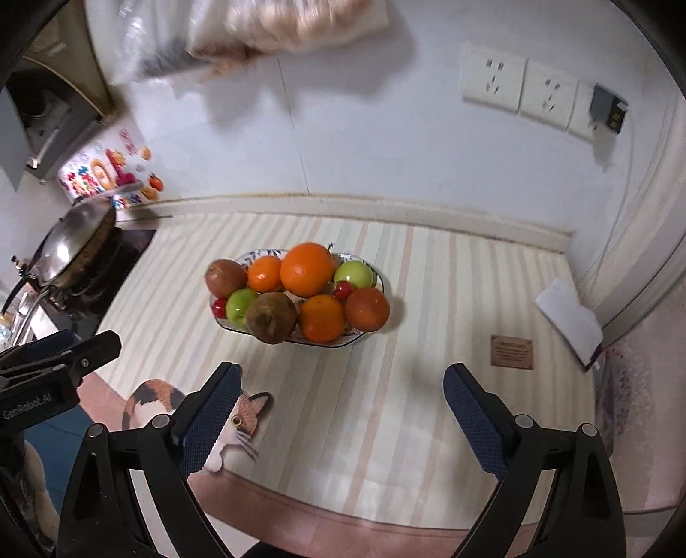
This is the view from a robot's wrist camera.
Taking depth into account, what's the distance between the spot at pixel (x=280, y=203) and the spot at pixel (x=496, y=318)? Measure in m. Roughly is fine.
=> 0.45
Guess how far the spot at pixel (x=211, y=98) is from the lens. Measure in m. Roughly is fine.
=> 0.34
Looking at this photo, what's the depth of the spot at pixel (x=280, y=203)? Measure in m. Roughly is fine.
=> 0.52
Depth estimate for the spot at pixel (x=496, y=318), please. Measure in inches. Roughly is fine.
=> 14
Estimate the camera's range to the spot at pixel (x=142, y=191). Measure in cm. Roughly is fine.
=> 57
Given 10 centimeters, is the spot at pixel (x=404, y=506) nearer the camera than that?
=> no
